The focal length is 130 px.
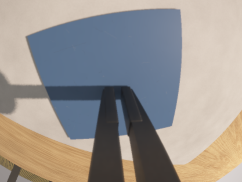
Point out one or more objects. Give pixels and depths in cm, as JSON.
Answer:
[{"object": "tile", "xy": [111, 61], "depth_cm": 8.2}]

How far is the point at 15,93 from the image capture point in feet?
0.293

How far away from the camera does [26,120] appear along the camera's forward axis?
10.7 cm

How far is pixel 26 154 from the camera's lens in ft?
0.485

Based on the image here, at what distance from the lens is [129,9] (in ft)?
0.224

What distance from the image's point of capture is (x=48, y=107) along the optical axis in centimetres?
10.0

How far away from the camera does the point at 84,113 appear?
103mm

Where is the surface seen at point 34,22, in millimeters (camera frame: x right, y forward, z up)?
(-56, 63, 46)

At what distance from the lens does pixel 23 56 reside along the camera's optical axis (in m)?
0.074

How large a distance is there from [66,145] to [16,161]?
164 mm

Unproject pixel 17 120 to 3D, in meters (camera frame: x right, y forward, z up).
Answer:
(-0.114, 0.107, -0.036)

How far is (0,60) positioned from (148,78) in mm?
124

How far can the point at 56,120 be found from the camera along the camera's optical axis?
0.109 metres

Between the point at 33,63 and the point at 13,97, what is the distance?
0.048 metres

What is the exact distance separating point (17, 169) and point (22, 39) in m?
1.528
